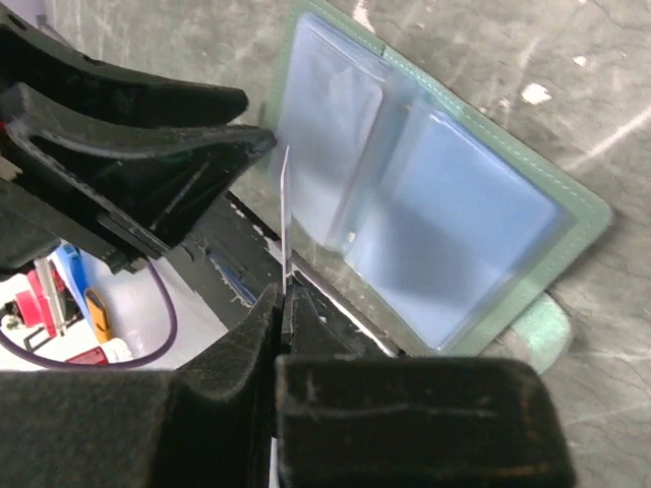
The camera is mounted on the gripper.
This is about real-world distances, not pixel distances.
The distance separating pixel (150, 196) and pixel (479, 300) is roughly 15cm.
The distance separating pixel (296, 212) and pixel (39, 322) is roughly 134cm.
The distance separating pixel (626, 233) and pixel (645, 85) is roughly 4cm.
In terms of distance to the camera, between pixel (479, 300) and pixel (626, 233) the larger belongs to pixel (479, 300).
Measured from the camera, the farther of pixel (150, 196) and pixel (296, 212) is pixel (296, 212).
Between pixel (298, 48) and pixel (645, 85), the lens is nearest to pixel (645, 85).
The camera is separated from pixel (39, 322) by 126cm.
